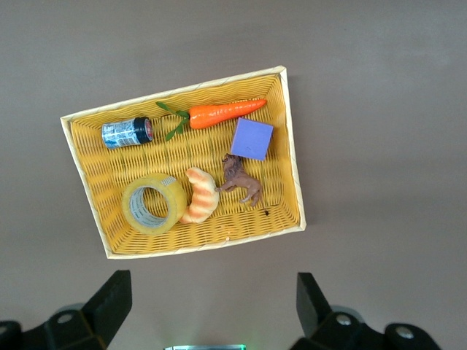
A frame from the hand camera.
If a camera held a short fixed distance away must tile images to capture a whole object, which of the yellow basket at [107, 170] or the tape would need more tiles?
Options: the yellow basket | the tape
the yellow basket

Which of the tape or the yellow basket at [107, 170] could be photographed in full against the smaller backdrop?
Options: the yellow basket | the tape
the tape

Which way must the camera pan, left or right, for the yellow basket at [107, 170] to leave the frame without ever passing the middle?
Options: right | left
right

